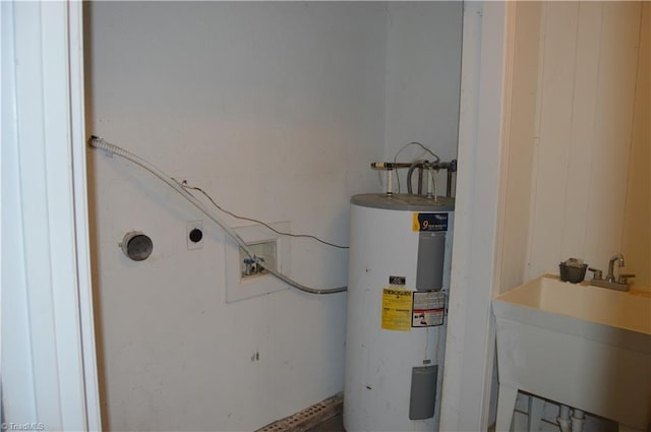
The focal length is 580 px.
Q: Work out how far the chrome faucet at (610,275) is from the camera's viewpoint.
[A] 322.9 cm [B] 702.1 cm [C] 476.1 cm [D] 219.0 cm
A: D
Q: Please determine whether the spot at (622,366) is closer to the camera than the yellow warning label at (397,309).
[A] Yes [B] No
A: A
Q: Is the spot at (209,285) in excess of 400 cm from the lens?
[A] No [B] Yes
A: A
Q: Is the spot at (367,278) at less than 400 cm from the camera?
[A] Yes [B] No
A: A
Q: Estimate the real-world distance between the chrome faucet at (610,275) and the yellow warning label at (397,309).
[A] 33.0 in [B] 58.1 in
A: A
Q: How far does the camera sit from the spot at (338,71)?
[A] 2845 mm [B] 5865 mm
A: A
